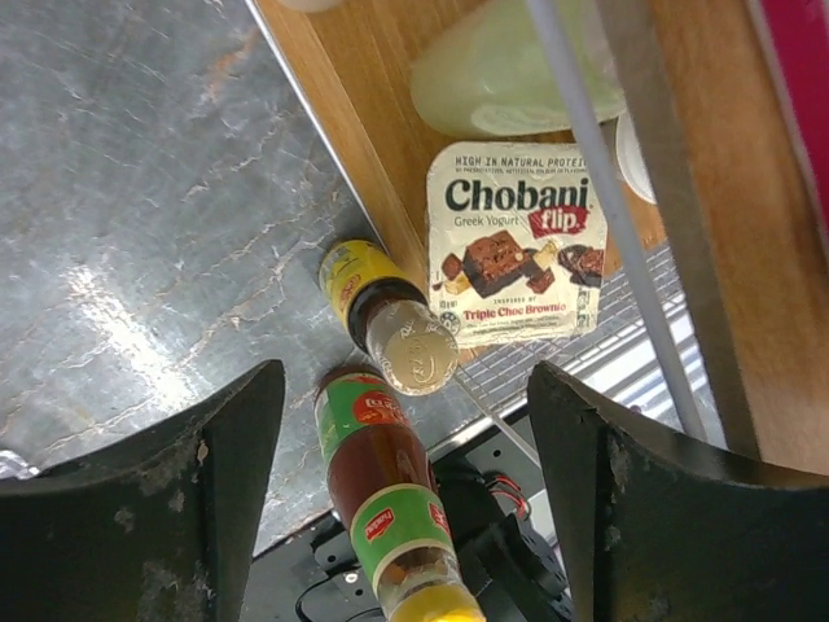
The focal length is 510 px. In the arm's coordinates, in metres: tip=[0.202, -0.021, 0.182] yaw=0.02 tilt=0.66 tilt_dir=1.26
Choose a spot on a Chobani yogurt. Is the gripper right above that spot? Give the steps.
Chobani yogurt: pixel (516, 240)
Where the gripper would land: (386, 344)
Offset right in the picture: about 0.092 m
Offset up in the picture: about 0.021 m
Picture right, in the arm's axes = (cos(yaw), sin(yaw)) = (cos(0.02), sin(0.02)) = (1.000, 0.020)
Picture up, in the arm's axes = (-sin(yaw), cos(yaw)) = (-0.020, 1.000)
Move = offset right * picture right + offset up * picture up = 0.092 * (1.000, 0.020) + 0.021 * (-0.020, 1.000) = (0.092, 0.023) m
Target = tip + move = (0.202, -0.021) + (0.092, 0.023) = (0.294, 0.002) m
Length of the move = sqrt(0.092^2 + 0.023^2) = 0.095 m
Lined up (within 0.02 m)? 0.095 >= 0.02, so no
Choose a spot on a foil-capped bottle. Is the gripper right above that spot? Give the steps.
Foil-capped bottle: pixel (395, 334)
Where the gripper would land: (386, 344)
Offset right in the picture: about 0.004 m
Offset up in the picture: about 0.003 m
Picture right, in the arm's axes = (cos(yaw), sin(yaw)) = (cos(0.02), sin(0.02)) = (1.000, 0.020)
Picture up, in the arm's axes = (-sin(yaw), cos(yaw)) = (-0.020, 1.000)
Move = offset right * picture right + offset up * picture up = 0.004 * (1.000, 0.020) + 0.003 * (-0.020, 1.000) = (0.004, 0.003) m
Target = tip + move = (0.202, -0.021) + (0.004, 0.003) = (0.206, -0.018) m
Length of the move = sqrt(0.004^2 + 0.003^2) = 0.005 m
Lined up (within 0.02 m)? 0.005 < 0.02, so yes
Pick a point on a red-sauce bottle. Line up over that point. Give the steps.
Red-sauce bottle: pixel (390, 506)
Where the gripper would land: (386, 344)
Offset right in the picture: about 0.003 m
Offset up in the picture: about -0.077 m
Picture right, in the arm's axes = (cos(yaw), sin(yaw)) = (cos(0.02), sin(0.02)) = (1.000, 0.020)
Picture up, in the arm's axes = (-sin(yaw), cos(yaw)) = (-0.020, 1.000)
Move = offset right * picture right + offset up * picture up = 0.003 * (1.000, 0.020) + (-0.077) * (-0.020, 1.000) = (0.005, -0.077) m
Target = tip + move = (0.202, -0.021) + (0.005, -0.077) = (0.207, -0.098) m
Length of the move = sqrt(0.005^2 + (-0.077)^2) = 0.077 m
Lined up before moving (within 0.02 m)? 0.077 >= 0.02, so no
